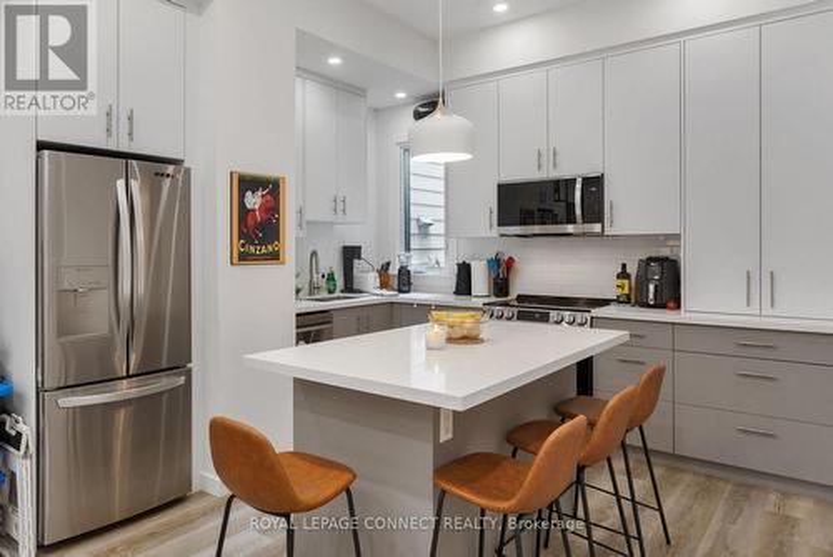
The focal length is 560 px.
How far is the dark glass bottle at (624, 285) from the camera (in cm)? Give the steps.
Endpoints: (623, 262), (623, 303)
Actual size ~ 29.1 cm
Apparent size = 303 - 262 = 41 px
Depth = focal length * actual size / apparent size = 560 * 29.1 / 41 = 397.5 cm
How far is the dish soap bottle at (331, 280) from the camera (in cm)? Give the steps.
Endpoints: (330, 267), (332, 294)
Actual size ~ 23.0 cm
Apparent size = sqrt((332 - 330)**2 + (294 - 267)**2) = 27 px
Depth = focal length * actual size / apparent size = 560 * 23.0 / 27 = 477.0 cm
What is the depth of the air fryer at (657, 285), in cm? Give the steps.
Endpoints: (657, 255), (657, 308)
Actual size ~ 34.9 cm
Apparent size = 308 - 255 = 53 px
Depth = focal length * actual size / apparent size = 560 * 34.9 / 53 = 368.8 cm
